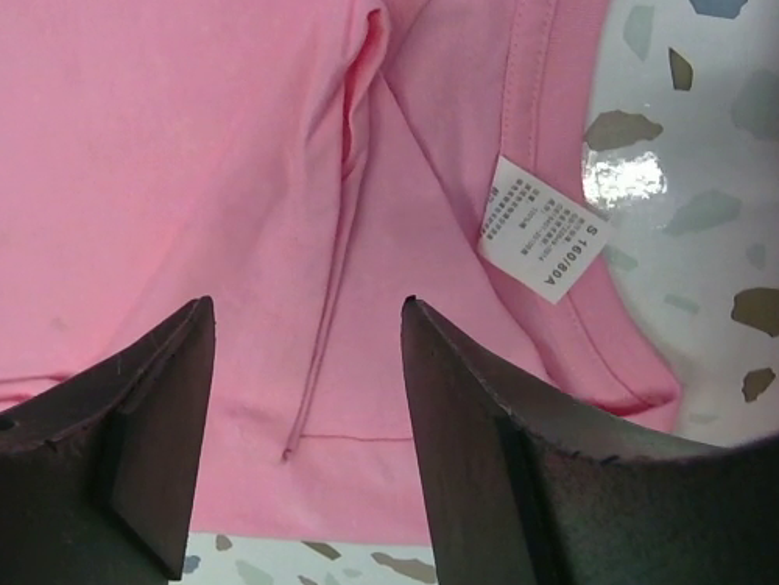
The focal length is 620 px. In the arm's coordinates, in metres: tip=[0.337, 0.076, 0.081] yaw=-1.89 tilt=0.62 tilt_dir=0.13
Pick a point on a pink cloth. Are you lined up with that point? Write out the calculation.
Pink cloth: at (109, 89)
Spot straight below the gripper: (368, 230)
Gap right in the image ≈ -0.096 m
Gap up in the image ≈ 0.046 m
Image right, in the arm's axes = (cos(yaw), sin(yaw)) = (cos(-1.89), sin(-1.89)) = (-0.314, -0.949)
Image up, in the arm's axes = (-sin(yaw), cos(yaw)) = (0.949, -0.314)
Move = gap right × image right + gap up × image up = -0.096 × (-0.314, -0.949) + 0.046 × (0.949, -0.314) = (0.074, 0.077) m
Target = tip + move = (0.337, 0.076) + (0.074, 0.077) = (0.411, 0.153) m
Length of the move = √(0.074² + 0.077²) = 0.107 m
Lined up (within 0.02 m)? 0.107 ≥ 0.02, so no
